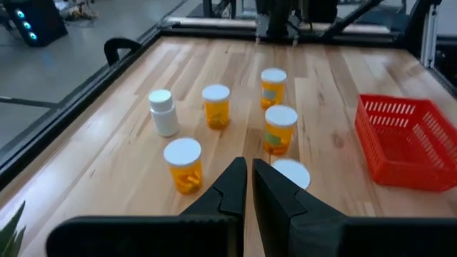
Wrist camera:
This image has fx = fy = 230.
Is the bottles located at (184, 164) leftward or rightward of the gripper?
For the bottles located at (184, 164), it's left.
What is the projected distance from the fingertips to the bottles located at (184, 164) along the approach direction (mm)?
Roughly 137 millimetres ahead of the tips.
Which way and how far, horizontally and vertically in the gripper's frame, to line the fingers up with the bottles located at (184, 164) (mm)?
Go 62 millimetres to the left and 71 millimetres down.
